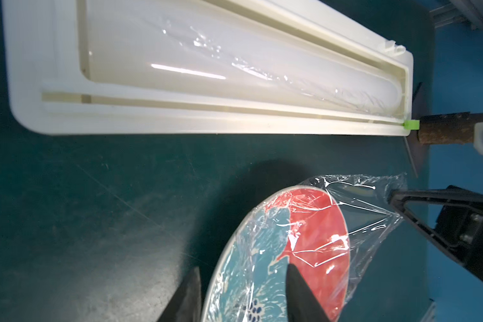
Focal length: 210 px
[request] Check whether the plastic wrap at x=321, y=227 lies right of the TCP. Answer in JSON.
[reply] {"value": true}
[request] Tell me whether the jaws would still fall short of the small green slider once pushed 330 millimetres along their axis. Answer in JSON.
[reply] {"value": false}
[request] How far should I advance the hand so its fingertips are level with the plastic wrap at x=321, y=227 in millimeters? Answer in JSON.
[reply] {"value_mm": 124}
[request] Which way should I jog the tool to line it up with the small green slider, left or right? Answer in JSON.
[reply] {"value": "right"}
